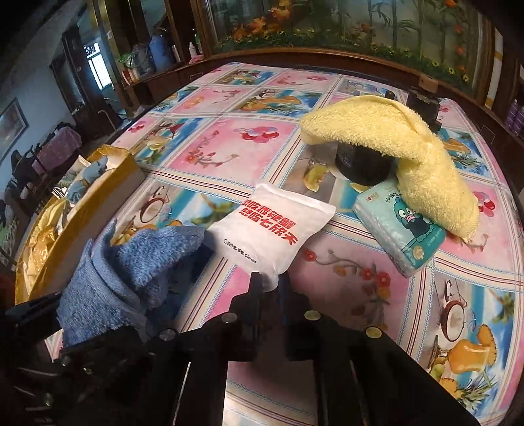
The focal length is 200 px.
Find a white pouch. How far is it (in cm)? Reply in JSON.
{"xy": [262, 235], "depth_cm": 14.4}
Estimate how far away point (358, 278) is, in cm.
12.7
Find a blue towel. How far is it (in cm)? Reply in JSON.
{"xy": [117, 284], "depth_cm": 8.5}
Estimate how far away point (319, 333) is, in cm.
6.7
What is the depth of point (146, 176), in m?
0.225
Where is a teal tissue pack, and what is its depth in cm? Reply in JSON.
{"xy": [408, 235], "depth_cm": 11.8}
